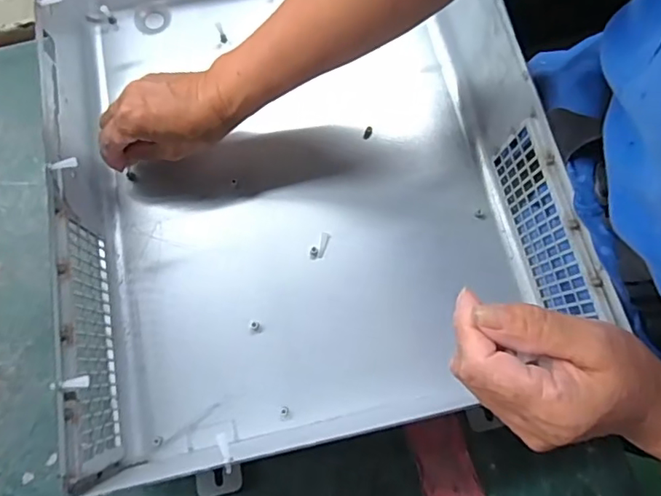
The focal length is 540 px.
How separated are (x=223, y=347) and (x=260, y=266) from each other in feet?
0.218

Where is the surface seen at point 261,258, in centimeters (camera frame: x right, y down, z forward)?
(-5.6, 0.6, 43.2)

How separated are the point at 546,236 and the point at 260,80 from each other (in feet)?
0.737

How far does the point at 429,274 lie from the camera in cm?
43.7

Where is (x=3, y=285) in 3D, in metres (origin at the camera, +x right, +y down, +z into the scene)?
(-0.257, 0.027, 0.418)

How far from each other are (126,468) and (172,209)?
18.8cm

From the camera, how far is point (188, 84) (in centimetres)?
37.0

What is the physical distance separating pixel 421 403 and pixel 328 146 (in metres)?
0.214

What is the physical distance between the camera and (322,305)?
1.411 ft

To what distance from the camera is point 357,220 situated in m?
0.443

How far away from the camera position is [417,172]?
45.5cm

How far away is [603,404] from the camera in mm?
243

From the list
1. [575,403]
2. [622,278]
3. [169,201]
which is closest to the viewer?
[575,403]

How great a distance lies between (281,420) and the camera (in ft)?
1.335

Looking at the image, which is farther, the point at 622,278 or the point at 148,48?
the point at 148,48

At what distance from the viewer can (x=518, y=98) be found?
0.379 m

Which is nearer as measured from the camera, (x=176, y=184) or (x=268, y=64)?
(x=268, y=64)

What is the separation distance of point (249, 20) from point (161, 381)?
0.322 meters

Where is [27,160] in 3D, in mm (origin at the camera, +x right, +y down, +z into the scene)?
(-257, -75, 437)

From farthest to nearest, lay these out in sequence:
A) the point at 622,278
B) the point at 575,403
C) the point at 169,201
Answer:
the point at 169,201
the point at 622,278
the point at 575,403

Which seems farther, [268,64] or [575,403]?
[268,64]

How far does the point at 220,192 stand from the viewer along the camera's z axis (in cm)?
44.0

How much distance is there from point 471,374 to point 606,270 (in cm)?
13.4
